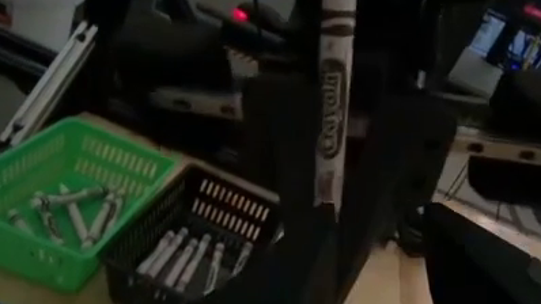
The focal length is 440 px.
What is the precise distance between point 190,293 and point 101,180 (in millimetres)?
156

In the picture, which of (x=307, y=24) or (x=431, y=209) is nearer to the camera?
(x=431, y=209)

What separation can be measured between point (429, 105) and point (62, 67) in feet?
1.537

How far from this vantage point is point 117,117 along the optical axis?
1.882ft

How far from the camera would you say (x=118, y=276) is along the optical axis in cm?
33.9

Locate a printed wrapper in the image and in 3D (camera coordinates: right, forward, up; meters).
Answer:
(332,88), at (0.017, 0.116, 0.017)

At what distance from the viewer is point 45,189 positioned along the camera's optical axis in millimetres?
441

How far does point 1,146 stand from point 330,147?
0.456 meters

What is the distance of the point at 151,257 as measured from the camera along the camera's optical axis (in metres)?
0.408

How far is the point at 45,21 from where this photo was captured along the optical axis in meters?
1.976

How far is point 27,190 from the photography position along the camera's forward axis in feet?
1.385

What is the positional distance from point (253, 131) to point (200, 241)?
0.307 meters

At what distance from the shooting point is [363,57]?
15.5 cm

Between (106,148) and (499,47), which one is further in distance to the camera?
(499,47)

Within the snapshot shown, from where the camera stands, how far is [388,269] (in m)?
0.509

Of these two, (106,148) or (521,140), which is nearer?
(521,140)

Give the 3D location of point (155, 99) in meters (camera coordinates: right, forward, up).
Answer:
(-0.045, 0.185, 0.021)

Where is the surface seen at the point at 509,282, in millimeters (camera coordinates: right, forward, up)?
(35, 61, -20)
